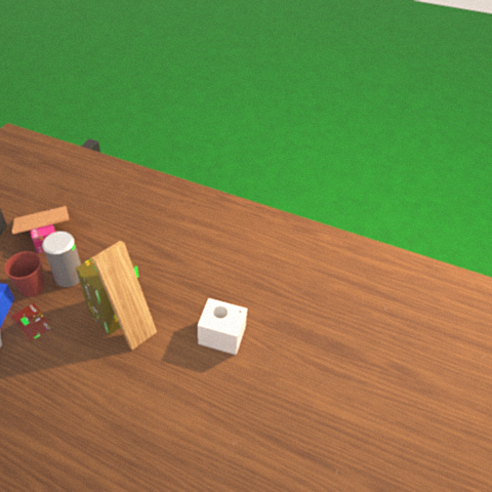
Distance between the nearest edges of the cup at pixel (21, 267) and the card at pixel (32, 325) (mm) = 19
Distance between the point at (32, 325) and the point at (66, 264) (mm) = 147
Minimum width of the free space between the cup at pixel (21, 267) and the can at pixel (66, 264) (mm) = 13
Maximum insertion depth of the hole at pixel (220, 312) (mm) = 33
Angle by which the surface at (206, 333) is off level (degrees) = 89
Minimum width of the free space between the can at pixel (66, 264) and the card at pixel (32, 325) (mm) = 66
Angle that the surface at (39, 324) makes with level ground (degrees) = 0
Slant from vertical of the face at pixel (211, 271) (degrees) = 90
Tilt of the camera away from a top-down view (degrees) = 43
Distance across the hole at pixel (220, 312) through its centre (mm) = 32
